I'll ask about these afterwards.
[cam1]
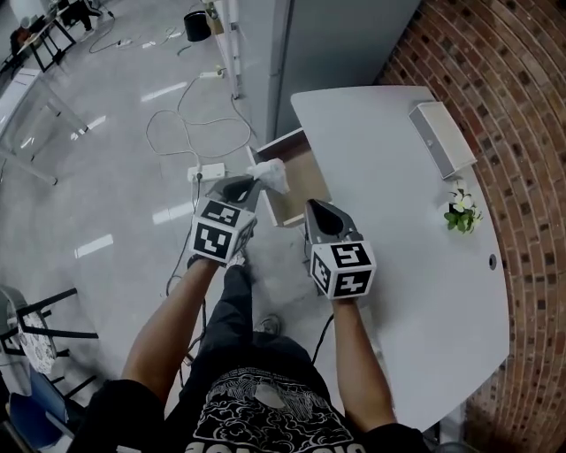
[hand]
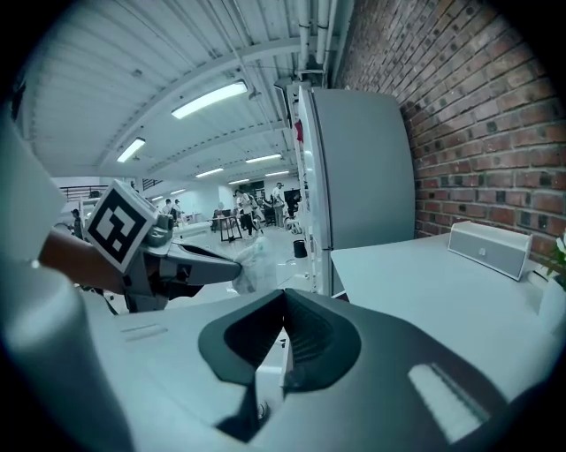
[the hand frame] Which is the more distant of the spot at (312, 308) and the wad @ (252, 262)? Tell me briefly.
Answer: The wad @ (252, 262) is further.
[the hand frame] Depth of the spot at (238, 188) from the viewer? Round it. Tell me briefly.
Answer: Estimated at 408 cm.
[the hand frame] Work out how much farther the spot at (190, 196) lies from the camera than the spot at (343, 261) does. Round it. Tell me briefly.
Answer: Roughly 372 cm farther from the camera.
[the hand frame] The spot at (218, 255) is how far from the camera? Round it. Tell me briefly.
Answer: Looks like 18 cm.
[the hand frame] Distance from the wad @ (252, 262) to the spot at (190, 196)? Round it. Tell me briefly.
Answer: They're about 521 cm apart.
